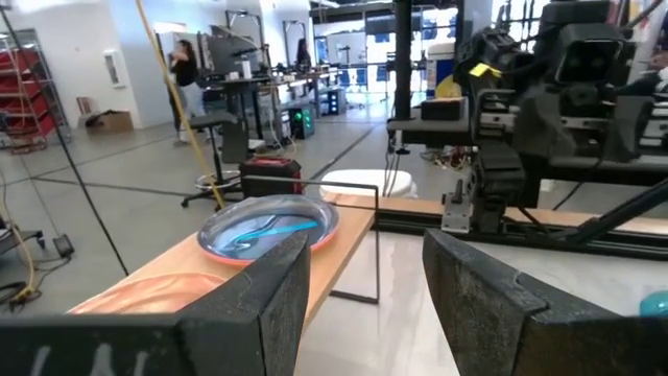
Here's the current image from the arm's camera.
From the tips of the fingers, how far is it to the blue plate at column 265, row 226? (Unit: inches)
12.0 inches
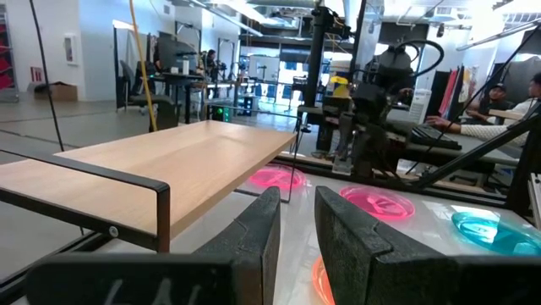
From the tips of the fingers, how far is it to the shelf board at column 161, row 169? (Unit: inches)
8.6 inches
